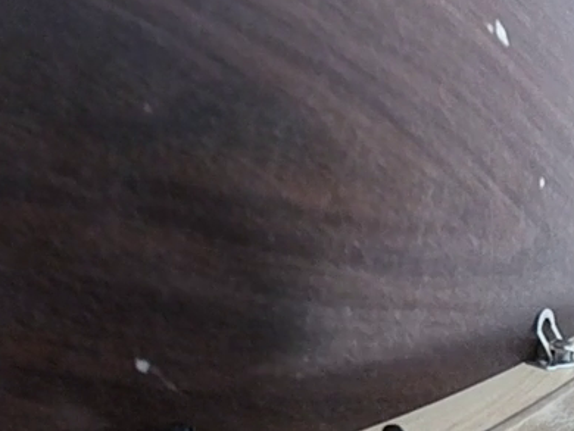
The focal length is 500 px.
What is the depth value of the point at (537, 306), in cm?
16.7 cm.
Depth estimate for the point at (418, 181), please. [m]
0.126 m.
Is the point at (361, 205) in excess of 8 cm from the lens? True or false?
True.
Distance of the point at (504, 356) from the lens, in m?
0.157 m.
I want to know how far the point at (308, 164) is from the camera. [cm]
10.8 cm.
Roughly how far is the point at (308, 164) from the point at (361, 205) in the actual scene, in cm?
1.8 cm.
